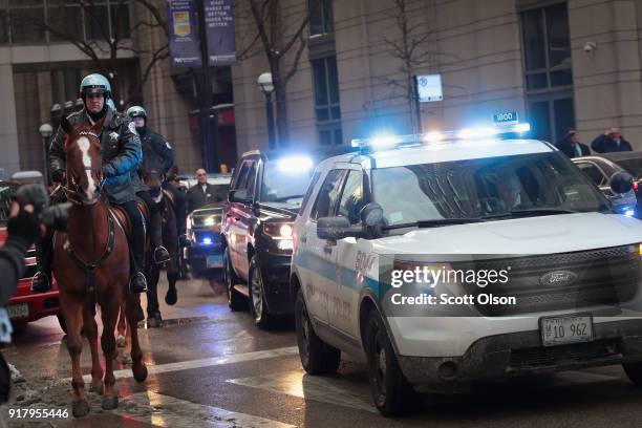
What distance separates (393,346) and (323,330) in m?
2.04

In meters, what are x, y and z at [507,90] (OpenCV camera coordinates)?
(4.98, -3.30, 35.00)

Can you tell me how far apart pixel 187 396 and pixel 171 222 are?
5.51 m

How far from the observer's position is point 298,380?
1120 centimetres

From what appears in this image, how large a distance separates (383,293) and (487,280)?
747mm

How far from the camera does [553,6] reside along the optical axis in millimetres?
33281

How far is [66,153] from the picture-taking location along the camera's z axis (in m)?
10.0

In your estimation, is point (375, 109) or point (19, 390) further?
point (375, 109)

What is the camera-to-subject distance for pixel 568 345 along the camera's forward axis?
8.62 m

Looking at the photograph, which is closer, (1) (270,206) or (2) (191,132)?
(1) (270,206)

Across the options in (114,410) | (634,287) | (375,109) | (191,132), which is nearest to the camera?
(634,287)

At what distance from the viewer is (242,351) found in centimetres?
1332

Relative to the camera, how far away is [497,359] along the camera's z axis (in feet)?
27.9

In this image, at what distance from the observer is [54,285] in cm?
1570

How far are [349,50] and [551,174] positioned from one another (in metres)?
32.8

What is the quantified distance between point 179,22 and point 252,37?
16695mm

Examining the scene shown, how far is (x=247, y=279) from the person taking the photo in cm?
1658

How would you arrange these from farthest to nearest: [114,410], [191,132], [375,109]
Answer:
[191,132] → [375,109] → [114,410]

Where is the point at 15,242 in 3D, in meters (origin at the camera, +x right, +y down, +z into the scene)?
(-1.15, 0.11, 4.91)

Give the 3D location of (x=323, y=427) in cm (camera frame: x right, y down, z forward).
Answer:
(2, 148, 907)

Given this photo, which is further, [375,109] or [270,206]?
[375,109]

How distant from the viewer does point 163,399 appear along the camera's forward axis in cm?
1077

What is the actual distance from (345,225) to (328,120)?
3602cm
